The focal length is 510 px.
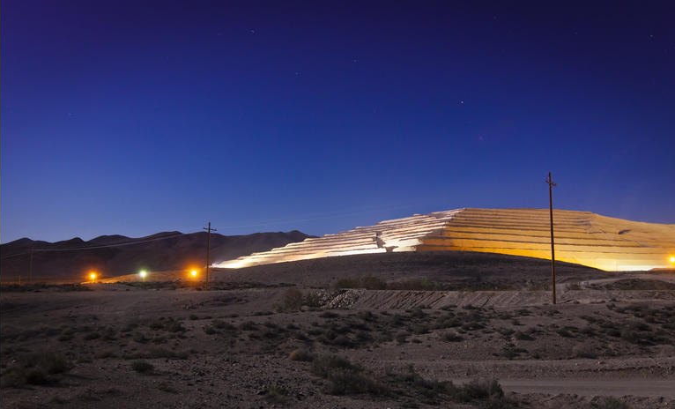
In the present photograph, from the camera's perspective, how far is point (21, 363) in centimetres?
1125

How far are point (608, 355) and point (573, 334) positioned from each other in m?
2.80

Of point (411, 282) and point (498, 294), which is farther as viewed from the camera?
point (411, 282)

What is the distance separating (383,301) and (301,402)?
28994mm

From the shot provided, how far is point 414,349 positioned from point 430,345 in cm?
91

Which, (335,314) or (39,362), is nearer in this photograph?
(39,362)

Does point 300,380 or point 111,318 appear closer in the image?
point 300,380

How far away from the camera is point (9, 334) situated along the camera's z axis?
84.8 ft

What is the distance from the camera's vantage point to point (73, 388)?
964 centimetres

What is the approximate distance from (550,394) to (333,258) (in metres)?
59.0

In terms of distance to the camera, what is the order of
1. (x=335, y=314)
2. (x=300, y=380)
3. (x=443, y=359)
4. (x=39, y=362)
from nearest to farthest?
(x=39, y=362)
(x=300, y=380)
(x=443, y=359)
(x=335, y=314)

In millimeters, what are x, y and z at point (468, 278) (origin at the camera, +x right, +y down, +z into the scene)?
(14427, 8137, 55927)

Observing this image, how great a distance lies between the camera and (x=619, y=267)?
71677mm

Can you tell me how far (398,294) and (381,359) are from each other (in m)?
20.4

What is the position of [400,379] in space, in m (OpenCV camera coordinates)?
(1.63, 4.54, 13.16)

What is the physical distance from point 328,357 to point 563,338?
1235cm

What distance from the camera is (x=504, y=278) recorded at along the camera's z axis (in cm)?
5474

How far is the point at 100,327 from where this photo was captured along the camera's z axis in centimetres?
2685

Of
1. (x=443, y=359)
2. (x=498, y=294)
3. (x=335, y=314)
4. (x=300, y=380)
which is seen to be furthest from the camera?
(x=498, y=294)

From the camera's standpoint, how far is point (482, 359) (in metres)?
19.4

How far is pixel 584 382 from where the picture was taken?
47.1ft

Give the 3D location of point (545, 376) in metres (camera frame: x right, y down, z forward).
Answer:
(6.25, 5.19, 15.27)

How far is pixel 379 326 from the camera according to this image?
2587 centimetres
